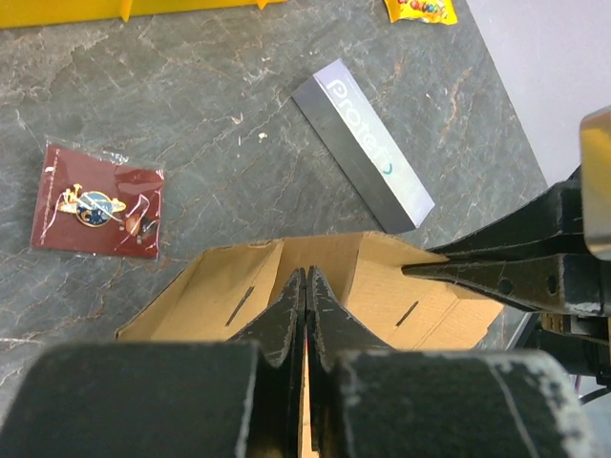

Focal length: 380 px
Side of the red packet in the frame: left.
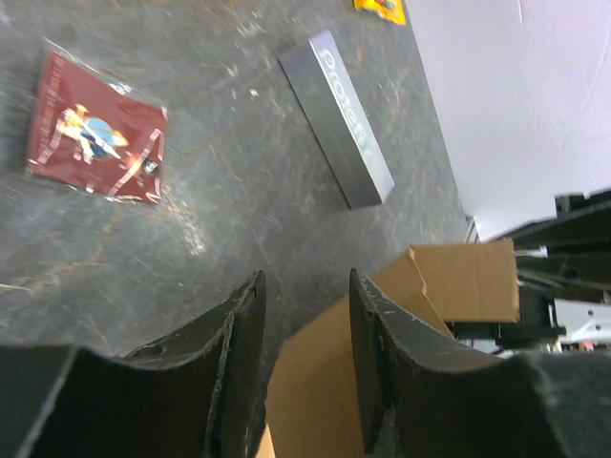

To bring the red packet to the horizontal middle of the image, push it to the right.
